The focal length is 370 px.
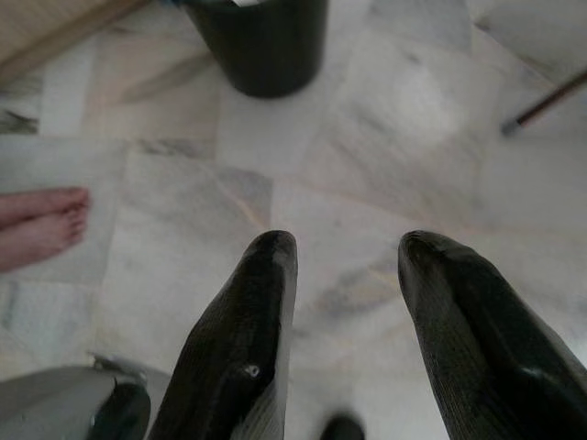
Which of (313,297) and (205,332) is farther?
(313,297)

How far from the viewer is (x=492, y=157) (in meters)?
0.672

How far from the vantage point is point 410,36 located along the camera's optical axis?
30.27 inches

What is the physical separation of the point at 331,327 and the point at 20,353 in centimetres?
56.1

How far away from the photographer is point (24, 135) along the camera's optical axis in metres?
0.834

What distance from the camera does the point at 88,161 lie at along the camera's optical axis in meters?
0.791

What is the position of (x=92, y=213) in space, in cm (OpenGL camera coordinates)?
(-40.0, 0.9, -73.8)

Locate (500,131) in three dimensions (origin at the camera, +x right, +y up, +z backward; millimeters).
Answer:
(390, 162, -695)

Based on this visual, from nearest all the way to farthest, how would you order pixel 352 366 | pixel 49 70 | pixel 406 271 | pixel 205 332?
pixel 205 332 < pixel 406 271 < pixel 352 366 < pixel 49 70

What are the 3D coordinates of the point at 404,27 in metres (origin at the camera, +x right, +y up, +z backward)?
(0.233, 0.401, -0.776)

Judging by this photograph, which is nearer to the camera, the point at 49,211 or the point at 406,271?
the point at 406,271

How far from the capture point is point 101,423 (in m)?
0.274

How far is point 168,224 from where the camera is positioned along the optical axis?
0.699m

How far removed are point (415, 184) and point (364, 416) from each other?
15.47 inches

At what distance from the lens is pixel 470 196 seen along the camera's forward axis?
0.648m

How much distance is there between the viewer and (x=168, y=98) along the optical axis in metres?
0.811

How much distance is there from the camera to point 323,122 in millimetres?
714

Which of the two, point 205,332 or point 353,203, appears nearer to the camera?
point 205,332

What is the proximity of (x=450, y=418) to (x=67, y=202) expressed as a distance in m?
0.810

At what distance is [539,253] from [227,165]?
0.572 metres

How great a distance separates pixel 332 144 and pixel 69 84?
626mm

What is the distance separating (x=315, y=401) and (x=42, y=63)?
0.943 metres

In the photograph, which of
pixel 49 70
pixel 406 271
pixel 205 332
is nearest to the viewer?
pixel 205 332
